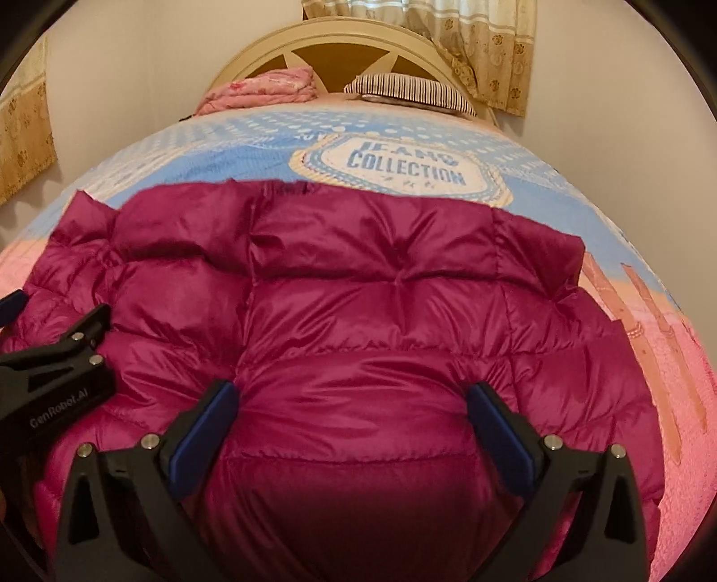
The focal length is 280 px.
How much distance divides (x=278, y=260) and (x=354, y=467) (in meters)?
0.10

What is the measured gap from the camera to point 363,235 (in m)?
0.13

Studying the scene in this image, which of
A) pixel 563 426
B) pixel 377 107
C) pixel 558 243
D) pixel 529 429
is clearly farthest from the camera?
pixel 377 107

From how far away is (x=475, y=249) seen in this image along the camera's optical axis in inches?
5.11

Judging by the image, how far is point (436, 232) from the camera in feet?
0.43

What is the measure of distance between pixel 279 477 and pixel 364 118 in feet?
2.64

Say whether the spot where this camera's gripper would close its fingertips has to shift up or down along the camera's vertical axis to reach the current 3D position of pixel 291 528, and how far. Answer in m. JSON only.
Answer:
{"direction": "down", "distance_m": 0.038}

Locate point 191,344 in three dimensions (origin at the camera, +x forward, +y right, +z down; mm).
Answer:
(104, -68, 16)

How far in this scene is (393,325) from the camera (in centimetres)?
11.5

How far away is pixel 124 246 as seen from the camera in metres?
0.12

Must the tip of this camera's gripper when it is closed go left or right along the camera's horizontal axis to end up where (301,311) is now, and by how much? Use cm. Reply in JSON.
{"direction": "left", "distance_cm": 2.2}

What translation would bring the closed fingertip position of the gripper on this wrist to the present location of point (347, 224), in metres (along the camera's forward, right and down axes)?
(0.000, -0.003, -0.076)

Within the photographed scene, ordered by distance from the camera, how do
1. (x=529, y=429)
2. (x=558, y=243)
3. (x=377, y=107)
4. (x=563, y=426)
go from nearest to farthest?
(x=529, y=429) < (x=563, y=426) < (x=558, y=243) < (x=377, y=107)

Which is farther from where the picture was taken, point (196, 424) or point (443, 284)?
point (443, 284)

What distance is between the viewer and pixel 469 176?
358mm

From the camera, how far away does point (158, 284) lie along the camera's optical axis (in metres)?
0.11

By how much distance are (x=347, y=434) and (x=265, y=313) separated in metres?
0.06

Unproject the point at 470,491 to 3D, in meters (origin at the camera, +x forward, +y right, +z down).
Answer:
(0.077, 0.044, 0.068)

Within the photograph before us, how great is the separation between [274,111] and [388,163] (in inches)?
26.97

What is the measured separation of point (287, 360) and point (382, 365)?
0.125 feet

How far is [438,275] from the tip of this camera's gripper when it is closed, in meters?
0.07

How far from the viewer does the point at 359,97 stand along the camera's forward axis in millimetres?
1075

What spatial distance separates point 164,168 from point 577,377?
58.6 centimetres

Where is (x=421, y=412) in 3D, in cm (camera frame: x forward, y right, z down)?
(9.5, 2.7, 4.0)

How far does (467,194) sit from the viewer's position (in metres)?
0.31

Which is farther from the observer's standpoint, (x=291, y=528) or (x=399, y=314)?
(x=399, y=314)
